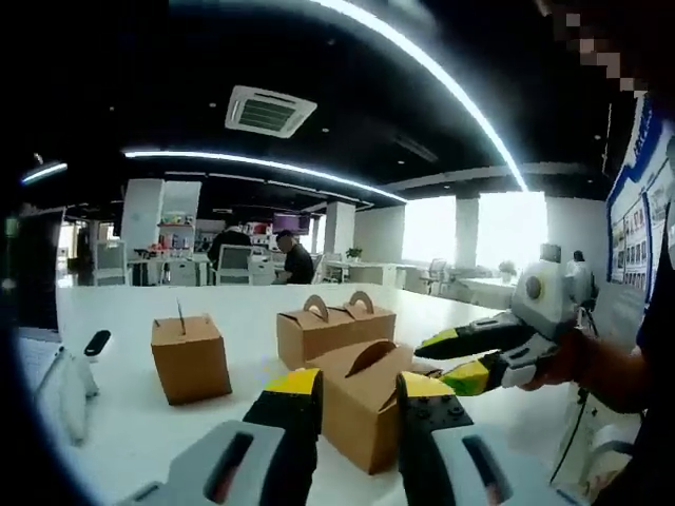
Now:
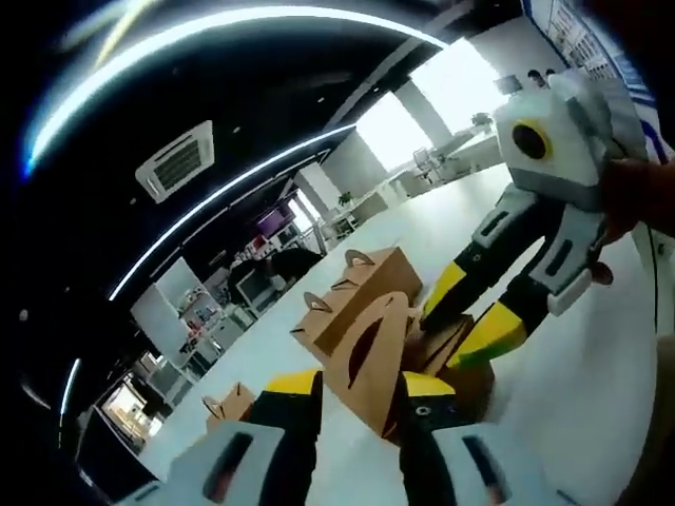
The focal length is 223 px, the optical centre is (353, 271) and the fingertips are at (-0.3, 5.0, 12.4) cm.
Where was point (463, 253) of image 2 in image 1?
[460, 327]
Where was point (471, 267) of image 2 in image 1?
[463, 335]
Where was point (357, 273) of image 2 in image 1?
[355, 311]
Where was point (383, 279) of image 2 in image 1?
[377, 327]
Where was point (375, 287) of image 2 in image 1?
[368, 329]
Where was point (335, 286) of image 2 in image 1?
[333, 308]
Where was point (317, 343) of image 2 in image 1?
[305, 335]
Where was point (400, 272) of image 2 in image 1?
[387, 332]
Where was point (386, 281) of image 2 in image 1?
[378, 330]
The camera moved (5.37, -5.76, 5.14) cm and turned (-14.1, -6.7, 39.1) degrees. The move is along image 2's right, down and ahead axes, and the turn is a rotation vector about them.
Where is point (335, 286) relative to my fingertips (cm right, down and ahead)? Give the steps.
Same point in image 1: (333, 308)
Lens distortion: small
Corrected for the turn = (333, 308) rotated by (14.1, 6.7, -39.1) degrees = (367, 253)
Shift in y = 253 - 286 = -33 px
Pixels from centre = 253 - 271 = -18 px
Depth = (focal length * move down - pixels from centre * move ahead) / shift = (223 * (-5.76) - (-18) * 5.14) / (-33) = (-1284.48 - (-92.52)) / (-33) = -1191.96 / (-33) = 36.1 cm
Right of the camera = (x - centre x) * depth / focal length = (335 - 353) * 36.1 / 223 = -2.9 cm
Down from the camera = (y - centre y) * depth / focal length = (286 - 271) * 36.1 / 223 = 2.4 cm
Offset = (right, down, depth) - fingertips = (-2.9, 2.4, 36.1) - (-0.3, 5.0, 12.4) = (-2.6, -2.6, 23.7) cm
Between the fingers? no
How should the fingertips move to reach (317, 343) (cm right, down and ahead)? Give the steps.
Same point in image 1: (305, 335)
Lens distortion: small
Corrected for the turn = (305, 335) rotated by (14.1, 6.7, -39.1) degrees = (362, 289)
Shift in y = 289 - 343 = -54 px
Pixels from centre = 289 - 271 = 18 px
Depth = (focal length * move down - pixels from centre * move ahead) / shift = (223 * (-5.76) - 18 * 5.14) / (-54) = (-1284.48 - 92.52) / (-54) = -1377 / (-54) = 25.5 cm
Right of the camera ~ -4.2 cm
Down from the camera ~ 8.6 cm
Offset = (right, down, depth) - fingertips = (-4.2, 8.6, 25.5) - (-0.3, 5.0, 12.4) = (-3.9, 3.6, 13.1) cm
Between the fingers? no
